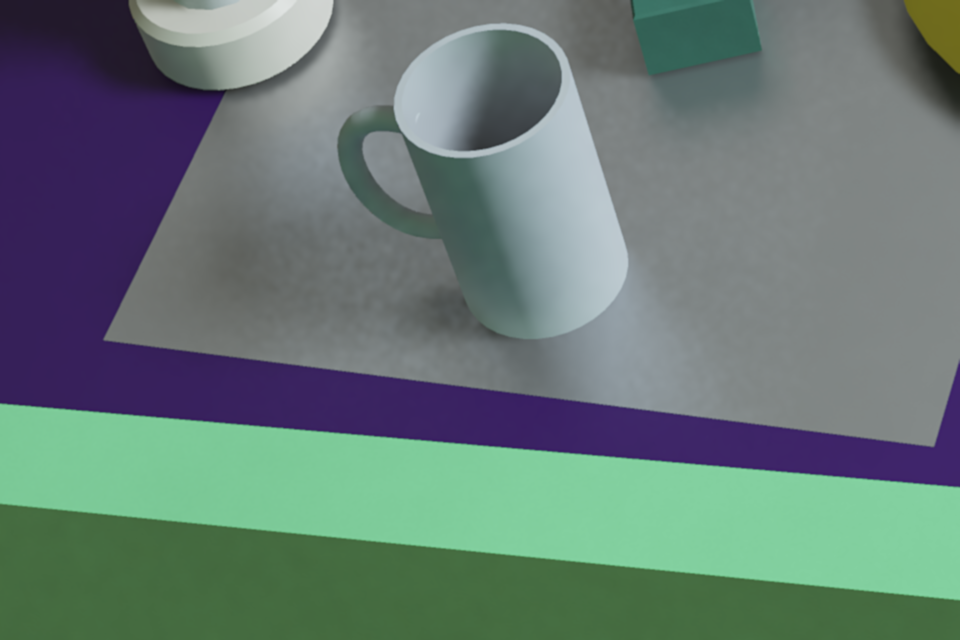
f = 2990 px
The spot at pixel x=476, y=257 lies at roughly 1136 millimeters from the camera.
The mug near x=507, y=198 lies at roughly 1104 millimeters from the camera.
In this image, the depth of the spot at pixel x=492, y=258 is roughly 1132 millimeters.
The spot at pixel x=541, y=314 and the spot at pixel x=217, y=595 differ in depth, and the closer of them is the spot at pixel x=217, y=595.
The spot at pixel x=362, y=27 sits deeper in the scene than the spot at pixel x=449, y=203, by 187 millimeters.
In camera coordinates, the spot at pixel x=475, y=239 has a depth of 1126 millimeters.
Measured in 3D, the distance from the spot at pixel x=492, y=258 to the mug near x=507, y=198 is 36 millimeters.
